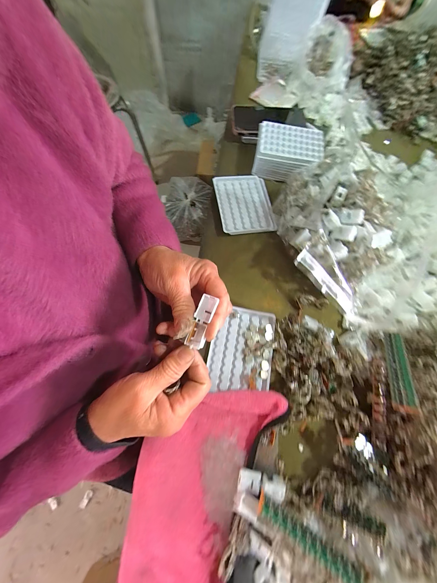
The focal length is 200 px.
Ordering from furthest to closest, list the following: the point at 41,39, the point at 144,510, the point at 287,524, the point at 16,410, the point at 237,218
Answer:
the point at 237,218
the point at 144,510
the point at 287,524
the point at 16,410
the point at 41,39

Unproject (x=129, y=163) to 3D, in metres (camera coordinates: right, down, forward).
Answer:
(-0.126, -0.180, 0.277)

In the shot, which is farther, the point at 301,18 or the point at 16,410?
the point at 301,18

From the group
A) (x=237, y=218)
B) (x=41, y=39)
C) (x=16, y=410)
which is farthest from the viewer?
(x=237, y=218)

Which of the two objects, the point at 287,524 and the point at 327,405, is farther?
the point at 327,405

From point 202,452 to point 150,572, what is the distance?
0.116 meters

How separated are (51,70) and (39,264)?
0.129 m

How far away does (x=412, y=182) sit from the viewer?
428 millimetres

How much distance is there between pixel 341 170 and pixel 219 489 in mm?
496

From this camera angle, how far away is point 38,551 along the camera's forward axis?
2.409 ft

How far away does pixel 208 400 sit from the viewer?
0.864 ft

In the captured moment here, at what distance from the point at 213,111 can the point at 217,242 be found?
2.045 metres

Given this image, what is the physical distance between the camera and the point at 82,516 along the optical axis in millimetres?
770

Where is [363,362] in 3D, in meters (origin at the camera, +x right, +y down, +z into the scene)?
(0.203, 0.099, 0.275)

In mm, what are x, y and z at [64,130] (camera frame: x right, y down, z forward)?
(-115, -121, 148)

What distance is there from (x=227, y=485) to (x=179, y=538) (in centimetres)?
7.0

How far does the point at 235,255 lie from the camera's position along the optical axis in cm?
36.5

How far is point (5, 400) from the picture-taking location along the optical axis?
0.451 ft

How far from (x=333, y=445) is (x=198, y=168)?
5.302 feet

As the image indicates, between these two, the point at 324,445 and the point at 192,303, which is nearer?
the point at 192,303

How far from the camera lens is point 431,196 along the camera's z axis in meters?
0.387

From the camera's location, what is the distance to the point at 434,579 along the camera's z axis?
0.595 ft

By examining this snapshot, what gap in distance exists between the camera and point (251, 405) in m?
0.262
